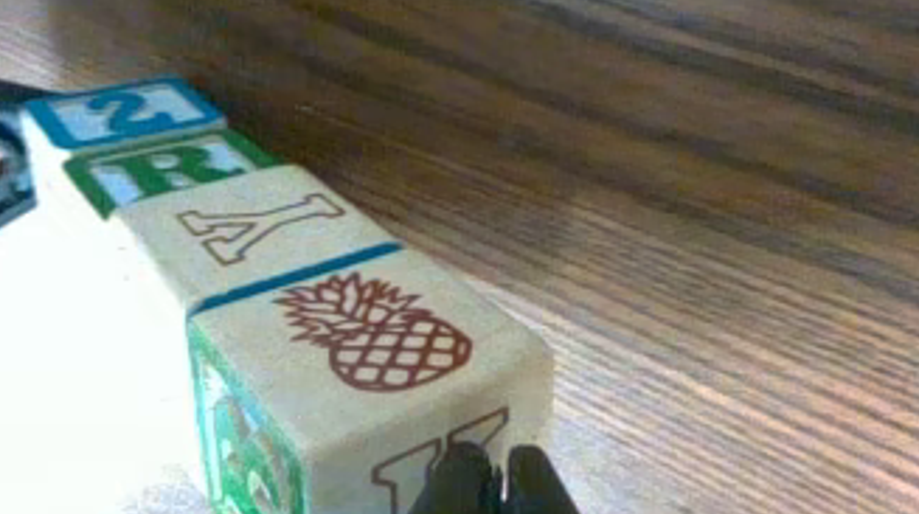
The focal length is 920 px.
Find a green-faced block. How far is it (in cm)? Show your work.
Position in the image: (119, 175)
Endpoints: (79, 189), (246, 139)
Size in pixels = sqrt((246 - 79)^2 + (189 - 139)^2) = 174 px
True size ≈ 2.8 cm
Distance = focal length * true size / size in pixels = 920 * 2.8 / 174 = 14.8 cm
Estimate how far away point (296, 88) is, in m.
0.16
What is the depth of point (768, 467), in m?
0.12
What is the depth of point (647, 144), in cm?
11.8
